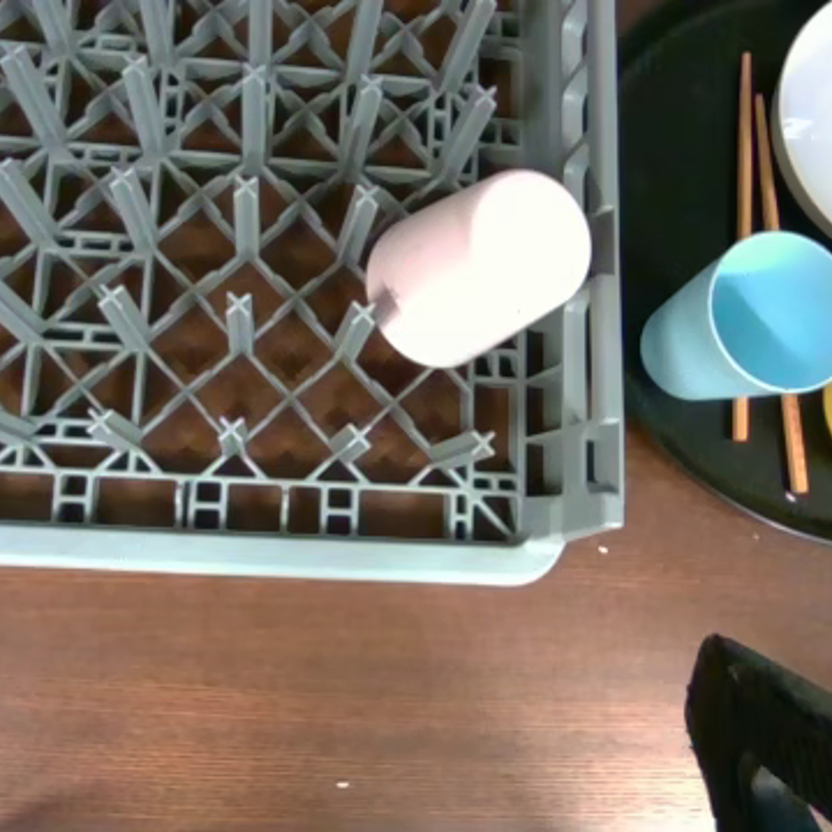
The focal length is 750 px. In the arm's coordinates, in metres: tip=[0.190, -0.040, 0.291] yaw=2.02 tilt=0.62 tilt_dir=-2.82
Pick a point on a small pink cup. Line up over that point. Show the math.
Small pink cup: at (481, 266)
Going straight down, the gripper lands at: (276, 577)
Error right in the picture ≈ 0.075 m
Error up in the picture ≈ 0.124 m
Picture right, in the arm's axes = (cos(yaw), sin(yaw)) = (cos(2.02), sin(2.02)) = (-0.434, 0.901)
Picture up, in the arm's axes = (-sin(yaw), cos(yaw)) = (-0.901, -0.434)
Move = error right × picture right + error up × picture up = 0.075 × (-0.434, 0.901) + 0.124 × (-0.901, -0.434) = (-0.144, 0.014) m
Target = tip + move = (0.190, -0.040) + (-0.144, 0.014) = (0.046, -0.026) m
Length of the move = √((-0.144)² + 0.014²) = 0.145 m
Already lined up (within 0.02 m)? 0.145 ≥ 0.02, so no
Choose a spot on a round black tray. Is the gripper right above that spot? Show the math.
Round black tray: at (676, 162)
Going straight down, the gripper lands at: (276, 577)
Error right in the picture ≈ 0.231 m
Error up in the picture ≈ 0.240 m
Picture right, in the arm's axes = (cos(yaw), sin(yaw)) = (cos(2.02), sin(2.02)) = (-0.434, 0.901)
Picture up, in the arm's axes = (-sin(yaw), cos(yaw)) = (-0.901, -0.434)
Move = error right × picture right + error up × picture up = 0.231 × (-0.434, 0.901) + 0.240 × (-0.901, -0.434) = (-0.316, 0.104) m
Target = tip + move = (0.190, -0.040) + (-0.316, 0.104) = (-0.126, 0.064) m
Length of the move = √((-0.316)² + 0.104²) = 0.333 m
Lined up (within 0.02 m)? 0.333 ≥ 0.02, so no
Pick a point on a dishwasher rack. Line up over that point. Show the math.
Dishwasher rack: at (56, 278)
Going straight down, the gripper lands at: (276, 577)
Error right in the picture ≈ -0.117 m
Error up in the picture ≈ 0.151 m
Picture right, in the arm's axes = (cos(yaw), sin(yaw)) = (cos(2.02), sin(2.02)) = (-0.434, 0.901)
Picture up, in the arm's axes = (-sin(yaw), cos(yaw)) = (-0.901, -0.434)
Move = error right × picture right + error up × picture up = -0.117 × (-0.434, 0.901) + 0.151 × (-0.901, -0.434) = (-0.085, -0.171) m
Target = tip + move = (0.190, -0.040) + (-0.085, -0.171) = (0.105, -0.211) m
Length of the move = √((-0.085)² + (-0.171)²) = 0.191 m
Already lined up (within 0.02 m)? 0.191 ≥ 0.02, so no
